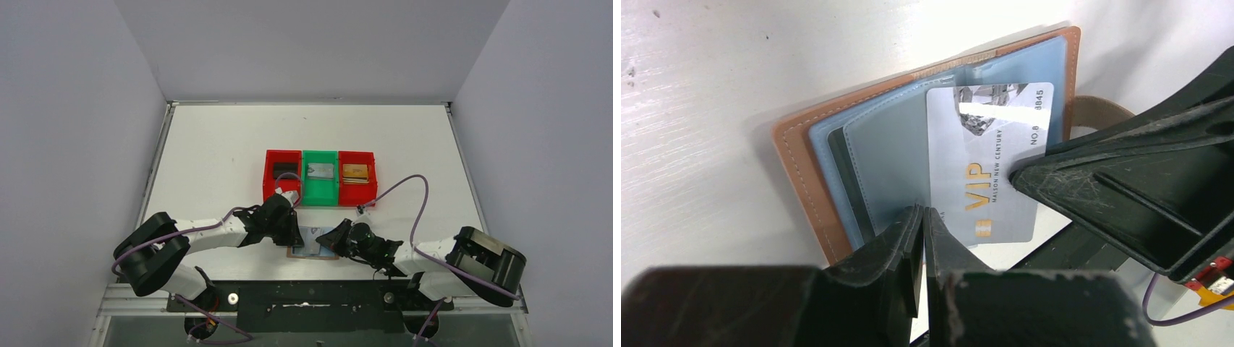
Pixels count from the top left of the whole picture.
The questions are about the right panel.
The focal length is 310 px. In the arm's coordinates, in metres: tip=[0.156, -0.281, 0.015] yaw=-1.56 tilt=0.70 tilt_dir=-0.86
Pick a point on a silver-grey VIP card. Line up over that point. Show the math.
Silver-grey VIP card: at (982, 159)
Going straight down, the gripper lands at: (911, 202)
Offset right in the picture: about 0.029 m
Offset up in the picture: about 0.024 m
Picture right, in the arm's axes = (cos(yaw), sin(yaw)) = (cos(-1.56), sin(-1.56)) = (0.011, -1.000)
Picture up, in the arm's axes = (-sin(yaw), cos(yaw)) = (1.000, 0.011)
Move = offset right * picture right + offset up * picture up = 0.029 * (0.011, -1.000) + 0.024 * (1.000, 0.011) = (0.024, -0.029) m
Goal = tip + move = (0.156, -0.281) + (0.024, -0.029) = (0.180, -0.310) m
Length of the move = sqrt(0.024^2 + (-0.029)^2) = 0.038 m
Lined up before the move (within 0.02 m)? 0.038 >= 0.02, so no
